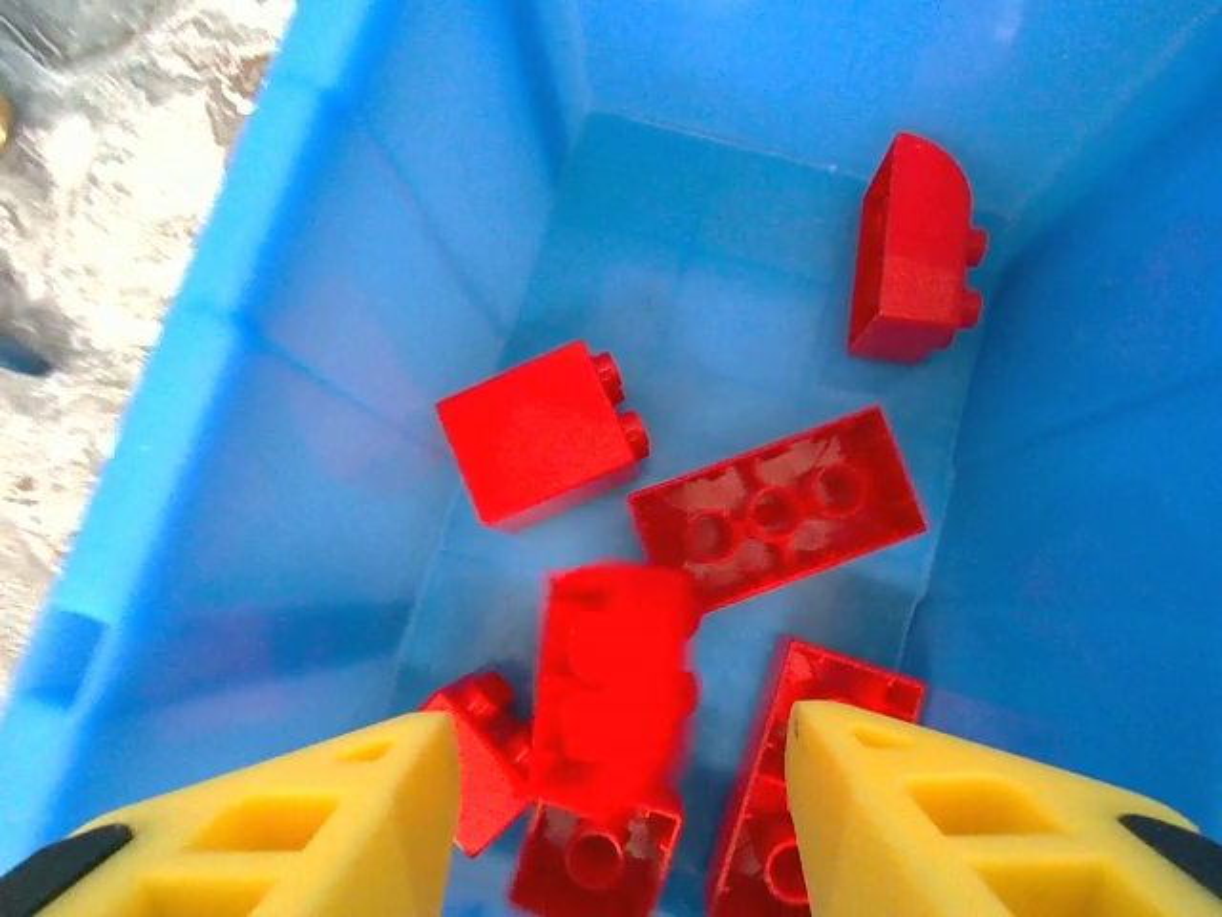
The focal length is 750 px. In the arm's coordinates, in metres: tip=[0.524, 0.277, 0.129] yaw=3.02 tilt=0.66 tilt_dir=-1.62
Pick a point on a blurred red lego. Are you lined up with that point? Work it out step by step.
Blurred red lego: pixel (611, 679)
Going straight down, the gripper lands at: (635, 699)
Gap right in the image: about -0.004 m
Gap up in the image: about 0.003 m
Image right, in the arm's axes = (cos(yaw), sin(yaw)) = (cos(3.02), sin(3.02)) = (-0.993, 0.121)
Image up, in the arm's axes = (-sin(yaw), cos(yaw)) = (-0.121, -0.993)
Move = gap right * image right + gap up * image up = -0.004 * (-0.993, 0.121) + 0.003 * (-0.121, -0.993) = (0.004, -0.003) m
New position = tip + move = (0.524, 0.277) + (0.004, -0.003) = (0.528, 0.274) m
Distance to move = sqrt(0.004^2 + (-0.003)^2) = 0.005 m
Lined up (within 0.02 m)? 0.005 < 0.02, so yes
